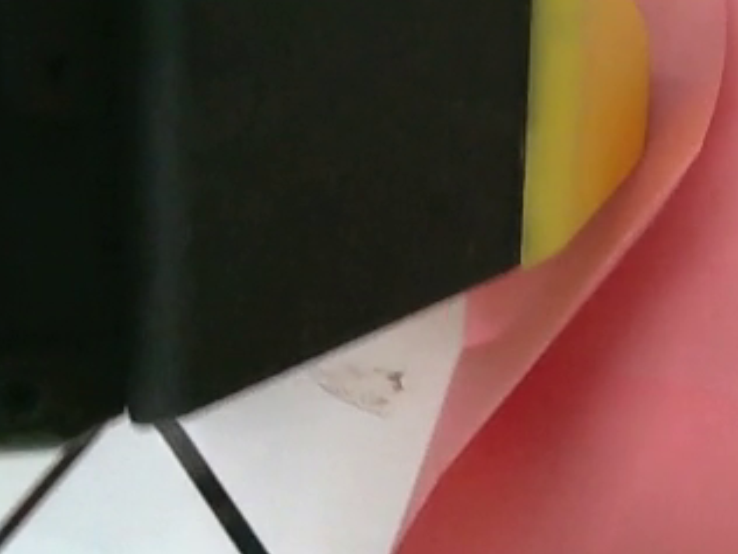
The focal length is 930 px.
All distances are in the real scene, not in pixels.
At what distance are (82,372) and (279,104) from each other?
0.027m

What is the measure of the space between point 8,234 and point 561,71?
4.8 cm

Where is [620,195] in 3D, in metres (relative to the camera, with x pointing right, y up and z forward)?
(0.033, 0.011, 0.119)

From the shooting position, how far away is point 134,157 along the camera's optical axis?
0.240 feet

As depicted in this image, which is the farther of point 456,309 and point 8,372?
point 456,309

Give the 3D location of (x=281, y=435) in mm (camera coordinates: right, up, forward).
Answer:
(-13, -25, 144)

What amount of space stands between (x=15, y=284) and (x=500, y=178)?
0.041 m

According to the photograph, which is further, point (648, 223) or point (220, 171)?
point (648, 223)

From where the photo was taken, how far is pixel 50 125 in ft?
0.245

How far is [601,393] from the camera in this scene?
0.119 meters

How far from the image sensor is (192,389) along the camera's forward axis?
0.246 feet

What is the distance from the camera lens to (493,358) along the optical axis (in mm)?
124

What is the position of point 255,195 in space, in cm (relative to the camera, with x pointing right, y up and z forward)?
(-0.9, 0.6, 7.4)

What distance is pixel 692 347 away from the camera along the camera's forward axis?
0.115 meters

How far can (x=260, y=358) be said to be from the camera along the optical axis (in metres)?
0.077

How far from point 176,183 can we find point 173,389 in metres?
0.016

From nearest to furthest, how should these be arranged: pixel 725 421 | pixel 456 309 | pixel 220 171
pixel 220 171, pixel 725 421, pixel 456 309

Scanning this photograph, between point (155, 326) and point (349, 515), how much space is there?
0.068 meters

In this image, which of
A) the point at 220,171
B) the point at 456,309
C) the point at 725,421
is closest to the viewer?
the point at 220,171

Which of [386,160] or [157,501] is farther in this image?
[157,501]

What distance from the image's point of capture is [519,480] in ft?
0.392

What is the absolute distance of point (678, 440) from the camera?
0.112 meters
